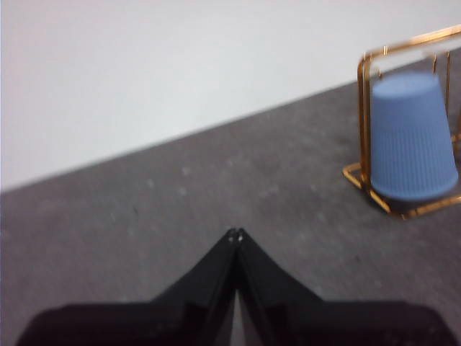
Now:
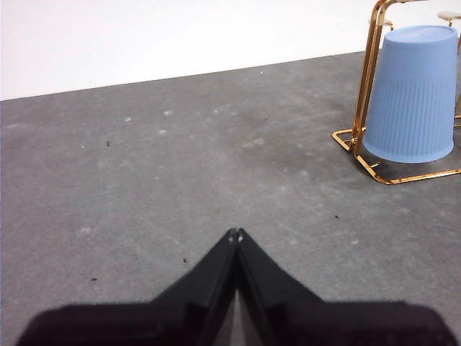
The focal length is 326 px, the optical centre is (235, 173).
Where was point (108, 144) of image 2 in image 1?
[135, 211]
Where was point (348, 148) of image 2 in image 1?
[360, 185]
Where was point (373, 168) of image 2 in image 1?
[387, 202]
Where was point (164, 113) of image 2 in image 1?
[183, 172]
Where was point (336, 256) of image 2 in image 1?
hidden
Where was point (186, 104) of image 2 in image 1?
[202, 159]
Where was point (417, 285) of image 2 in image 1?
hidden
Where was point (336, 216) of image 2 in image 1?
[357, 258]
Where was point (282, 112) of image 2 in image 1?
[292, 155]
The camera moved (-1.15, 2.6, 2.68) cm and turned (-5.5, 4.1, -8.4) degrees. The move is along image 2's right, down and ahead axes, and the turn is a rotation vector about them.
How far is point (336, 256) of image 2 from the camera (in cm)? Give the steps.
Same point in image 1: hidden, so can't triangulate
Estimated depth ≈ 27.5 cm
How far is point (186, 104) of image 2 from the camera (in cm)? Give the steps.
Same point in image 1: (202, 159)
Lens distortion: small
With the camera's turn undone = (202, 159) rotated by (5.5, -4.1, 8.4) degrees = (183, 121)
Shift in y = 121 − 104 = 17 px
Pixels from centre = 121 − 173 = -52 px
Depth = (focal length × move down − pixels from centre × move ahead) / shift = (326 × 2.6 − (-52) × 2.68) / 17 = (847.6 − (-139.36)) / 17 = 986.96 / 17 = 58.1 cm
